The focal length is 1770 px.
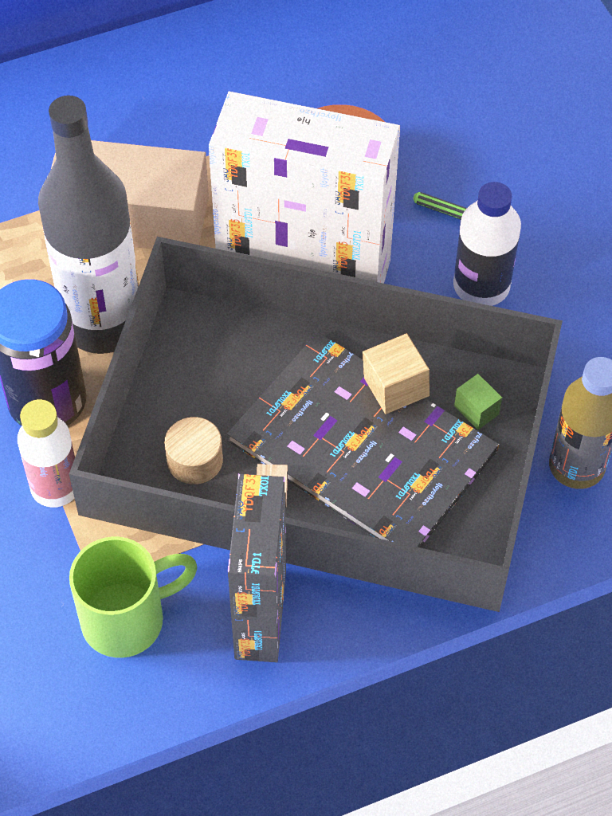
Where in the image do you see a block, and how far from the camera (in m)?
(478,402), 1.594 m

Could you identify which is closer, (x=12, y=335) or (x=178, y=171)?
(x=12, y=335)

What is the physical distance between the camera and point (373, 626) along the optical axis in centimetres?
151.7

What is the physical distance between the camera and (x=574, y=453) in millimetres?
1539

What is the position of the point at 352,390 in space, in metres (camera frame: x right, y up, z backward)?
(0.043, 0.016, -1.621)

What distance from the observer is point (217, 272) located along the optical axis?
165.3cm

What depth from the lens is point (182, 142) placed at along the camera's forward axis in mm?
1794

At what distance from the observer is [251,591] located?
1.383 m

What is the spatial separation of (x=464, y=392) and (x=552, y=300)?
16.0cm

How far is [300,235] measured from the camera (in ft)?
5.275

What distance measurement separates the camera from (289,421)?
5.260ft

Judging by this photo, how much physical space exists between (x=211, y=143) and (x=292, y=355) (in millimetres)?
229

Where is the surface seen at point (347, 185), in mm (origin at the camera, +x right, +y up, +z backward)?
(35, 192, -1529)

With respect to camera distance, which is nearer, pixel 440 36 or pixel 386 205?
pixel 386 205

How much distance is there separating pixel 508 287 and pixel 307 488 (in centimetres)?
28.9

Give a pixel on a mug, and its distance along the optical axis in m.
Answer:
(119, 587), 1.531 m

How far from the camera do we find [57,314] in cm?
150.3

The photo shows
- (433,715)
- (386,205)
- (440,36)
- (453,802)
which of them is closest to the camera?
(453,802)

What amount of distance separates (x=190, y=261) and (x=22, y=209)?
207 mm
